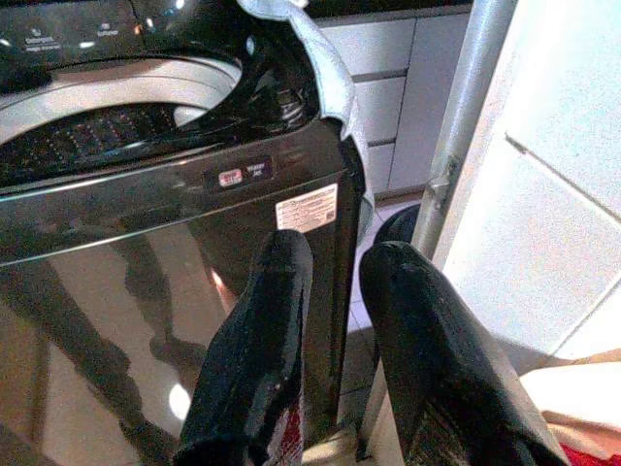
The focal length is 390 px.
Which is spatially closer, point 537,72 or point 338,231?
point 537,72

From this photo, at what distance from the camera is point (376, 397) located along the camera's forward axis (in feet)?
1.860

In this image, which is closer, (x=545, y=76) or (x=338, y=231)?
(x=545, y=76)

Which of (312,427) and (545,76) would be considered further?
(312,427)

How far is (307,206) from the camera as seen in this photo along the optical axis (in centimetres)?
34.8

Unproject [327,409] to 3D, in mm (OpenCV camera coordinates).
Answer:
(30, 317, 689)

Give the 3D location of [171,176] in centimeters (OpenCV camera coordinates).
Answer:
(-10.3, -3.9, 29.1)

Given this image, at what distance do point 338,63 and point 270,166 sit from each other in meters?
0.160

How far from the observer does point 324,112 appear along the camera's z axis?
13.05 inches

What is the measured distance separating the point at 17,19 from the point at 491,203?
58.2 cm

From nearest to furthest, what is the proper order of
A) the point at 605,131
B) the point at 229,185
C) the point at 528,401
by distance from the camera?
the point at 528,401
the point at 605,131
the point at 229,185

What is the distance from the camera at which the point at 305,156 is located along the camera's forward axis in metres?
0.326

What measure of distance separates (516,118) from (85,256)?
32.4 cm

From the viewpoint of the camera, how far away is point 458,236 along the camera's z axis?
1.098 ft

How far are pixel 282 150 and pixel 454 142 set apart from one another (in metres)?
0.132

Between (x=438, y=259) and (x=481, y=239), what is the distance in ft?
0.183

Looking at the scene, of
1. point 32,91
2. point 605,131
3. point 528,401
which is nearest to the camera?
point 528,401

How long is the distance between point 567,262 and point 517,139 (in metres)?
0.084

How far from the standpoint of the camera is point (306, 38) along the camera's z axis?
39.8 centimetres

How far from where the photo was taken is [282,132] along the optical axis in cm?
31.4

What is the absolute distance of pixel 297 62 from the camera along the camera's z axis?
1.258 feet

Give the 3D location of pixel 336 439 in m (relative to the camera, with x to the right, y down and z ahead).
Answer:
(0.048, 0.392, 0.730)

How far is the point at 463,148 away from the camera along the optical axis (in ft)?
0.951
